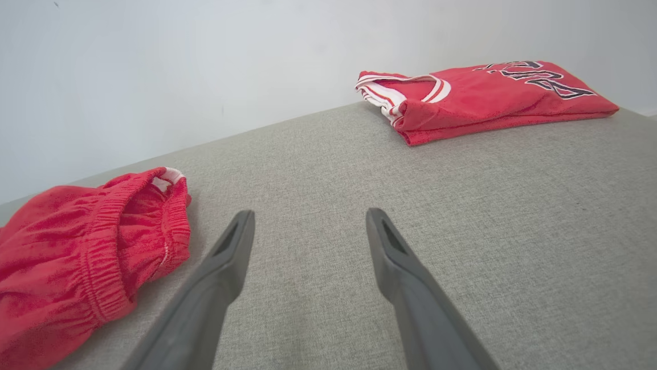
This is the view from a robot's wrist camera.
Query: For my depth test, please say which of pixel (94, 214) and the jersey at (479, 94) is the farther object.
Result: the jersey at (479, 94)
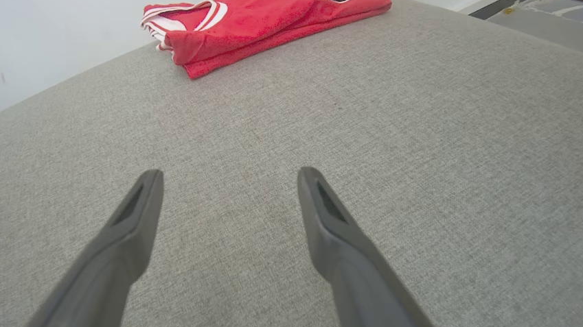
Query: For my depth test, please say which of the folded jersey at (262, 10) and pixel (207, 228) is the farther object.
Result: the folded jersey at (262, 10)
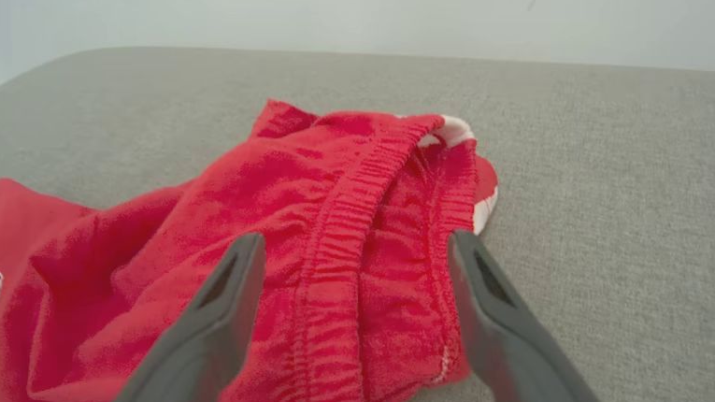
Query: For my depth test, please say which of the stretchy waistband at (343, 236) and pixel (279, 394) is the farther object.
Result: the stretchy waistband at (343, 236)
